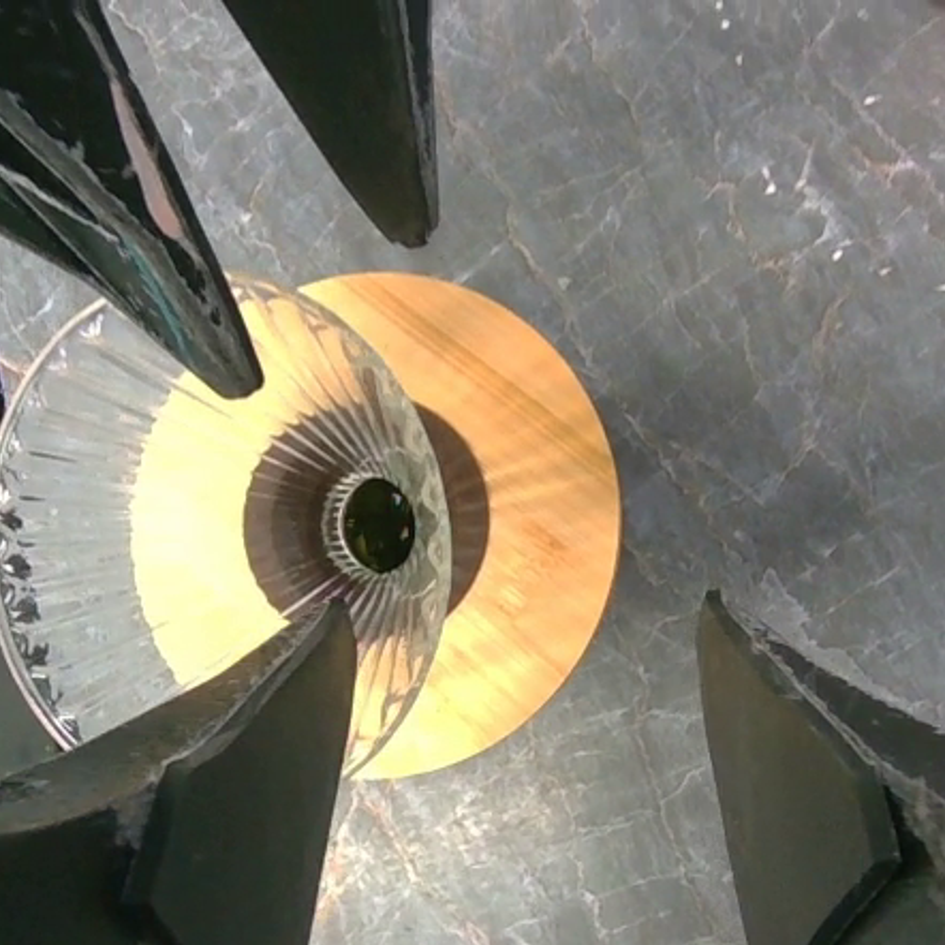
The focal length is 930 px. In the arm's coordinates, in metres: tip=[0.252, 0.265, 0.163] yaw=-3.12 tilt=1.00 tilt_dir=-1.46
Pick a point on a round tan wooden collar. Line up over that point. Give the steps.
Round tan wooden collar: at (484, 375)
Where the gripper would land: (564, 618)
Error right in the image ≈ -0.019 m
Error up in the image ≈ 0.057 m
Image right, in the arm's axes = (cos(yaw), sin(yaw)) = (cos(-3.12), sin(-3.12)) = (-1.000, -0.022)
Image up, in the arm's axes = (-sin(yaw), cos(yaw)) = (0.022, -1.000)
Move = error right × image right + error up × image up = -0.019 × (-1.000, -0.022) + 0.057 × (0.022, -1.000) = (0.020, -0.057) m
Target = tip + move = (0.252, 0.265) + (0.020, -0.057) = (0.272, 0.208) m
Length of the move = √(0.020² + (-0.057)²) = 0.060 m
Lined up before the move (within 0.02 m)? 0.060 ≥ 0.02, so no
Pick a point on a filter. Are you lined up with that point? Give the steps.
Filter: at (195, 512)
Where the gripper would land: (564, 618)
Error right in the image ≈ -0.081 m
Error up in the image ≈ 0.024 m
Image right, in the arm's axes = (cos(yaw), sin(yaw)) = (cos(-3.12), sin(-3.12)) = (-1.000, -0.022)
Image up, in the arm's axes = (-sin(yaw), cos(yaw)) = (0.022, -1.000)
Move = error right × image right + error up × image up = -0.081 × (-1.000, -0.022) + 0.024 × (0.022, -1.000) = (0.082, -0.022) m
Target = tip + move = (0.252, 0.265) + (0.082, -0.022) = (0.334, 0.243) m
Length of the move = √(0.082² + (-0.022)²) = 0.085 m
Lined up (within 0.02 m)? 0.085 ≥ 0.02, so no
